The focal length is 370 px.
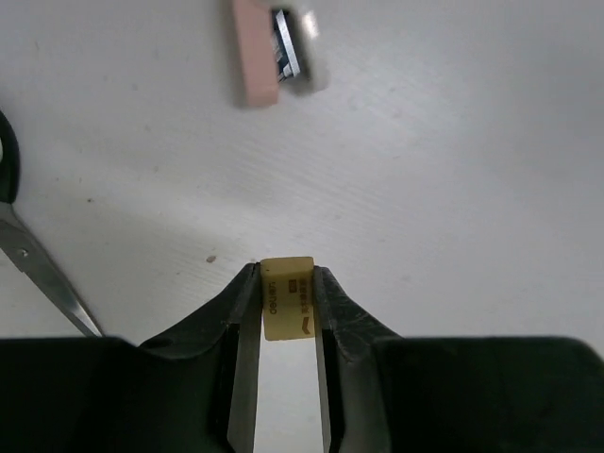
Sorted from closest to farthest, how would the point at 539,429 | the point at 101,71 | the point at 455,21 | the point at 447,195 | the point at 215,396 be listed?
the point at 539,429 < the point at 215,396 < the point at 101,71 < the point at 455,21 < the point at 447,195

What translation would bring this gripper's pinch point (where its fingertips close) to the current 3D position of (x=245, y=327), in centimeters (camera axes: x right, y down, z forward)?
(-1.0, 1.0, -5.0)

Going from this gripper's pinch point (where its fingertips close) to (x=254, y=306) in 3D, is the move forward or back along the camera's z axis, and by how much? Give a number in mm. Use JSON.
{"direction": "back", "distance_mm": 33}

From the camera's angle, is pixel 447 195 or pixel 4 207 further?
pixel 447 195

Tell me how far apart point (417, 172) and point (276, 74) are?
108 mm

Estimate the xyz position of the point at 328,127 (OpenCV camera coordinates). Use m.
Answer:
(0.014, -0.059, 0.211)

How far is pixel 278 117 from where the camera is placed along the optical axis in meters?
0.203

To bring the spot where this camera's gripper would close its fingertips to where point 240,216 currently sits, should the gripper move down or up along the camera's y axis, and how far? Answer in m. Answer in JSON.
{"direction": "up", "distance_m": 0.025}

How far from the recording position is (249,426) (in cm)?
10.8

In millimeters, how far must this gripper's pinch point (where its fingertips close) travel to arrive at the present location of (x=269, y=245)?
76

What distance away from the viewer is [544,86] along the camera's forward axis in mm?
234

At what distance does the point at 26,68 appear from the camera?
0.559 feet

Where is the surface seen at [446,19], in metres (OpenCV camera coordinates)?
(0.081, -0.121, 0.208)

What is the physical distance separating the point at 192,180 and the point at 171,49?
0.066 m

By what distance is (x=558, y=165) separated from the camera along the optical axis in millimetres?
255

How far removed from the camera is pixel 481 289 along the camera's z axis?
27.1 centimetres

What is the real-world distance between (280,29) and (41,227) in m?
0.158

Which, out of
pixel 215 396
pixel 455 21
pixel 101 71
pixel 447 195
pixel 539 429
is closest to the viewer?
pixel 539 429

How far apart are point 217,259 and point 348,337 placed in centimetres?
15.4

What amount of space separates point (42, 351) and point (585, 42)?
312 mm

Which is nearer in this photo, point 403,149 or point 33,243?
point 33,243

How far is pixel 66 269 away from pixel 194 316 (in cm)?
14.9

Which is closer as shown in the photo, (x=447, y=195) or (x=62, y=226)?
(x=62, y=226)

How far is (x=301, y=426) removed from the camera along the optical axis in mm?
269

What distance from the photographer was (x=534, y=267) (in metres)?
0.276

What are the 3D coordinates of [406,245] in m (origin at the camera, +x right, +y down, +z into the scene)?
(0.067, 0.009, 0.245)

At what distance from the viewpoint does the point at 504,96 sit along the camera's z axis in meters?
0.230
